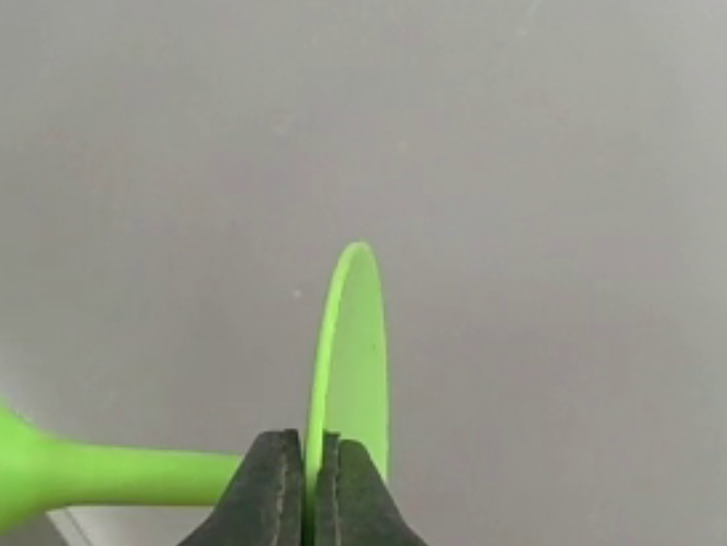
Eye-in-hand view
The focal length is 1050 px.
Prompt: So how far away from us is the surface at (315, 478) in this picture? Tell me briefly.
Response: It's roughly 12.5 centimeters from the lens.

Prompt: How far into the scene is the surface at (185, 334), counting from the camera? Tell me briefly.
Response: Somewhere near 61.4 centimeters.

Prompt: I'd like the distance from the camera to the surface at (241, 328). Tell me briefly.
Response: I'd say 59.2 centimeters.

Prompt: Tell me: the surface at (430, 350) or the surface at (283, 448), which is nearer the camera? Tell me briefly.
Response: The surface at (283, 448) sits closer.

